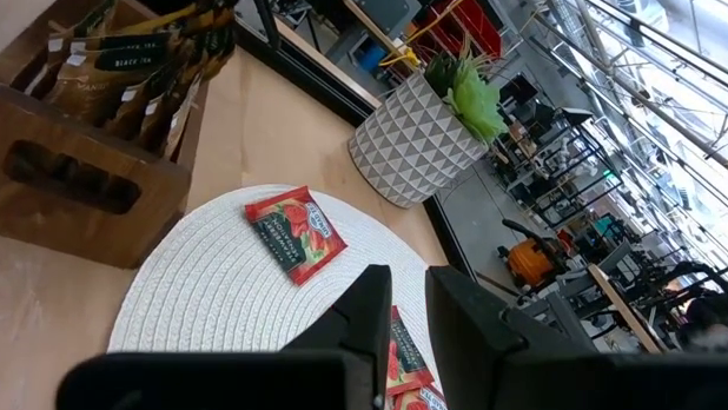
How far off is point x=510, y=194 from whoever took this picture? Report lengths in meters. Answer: 4.695
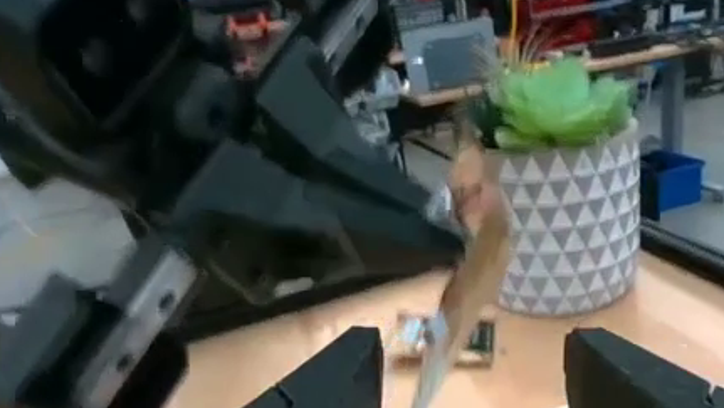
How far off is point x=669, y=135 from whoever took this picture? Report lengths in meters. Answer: 2.755
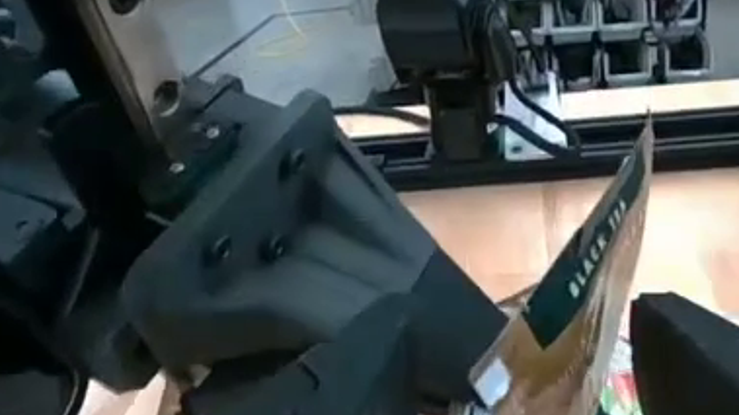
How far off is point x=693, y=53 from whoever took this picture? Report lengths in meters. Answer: 1.884
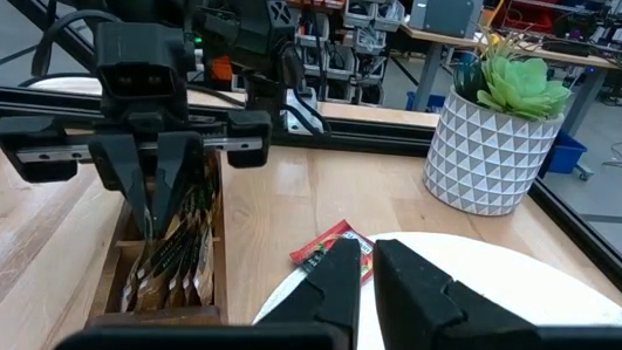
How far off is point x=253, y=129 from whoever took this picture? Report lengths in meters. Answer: 0.302
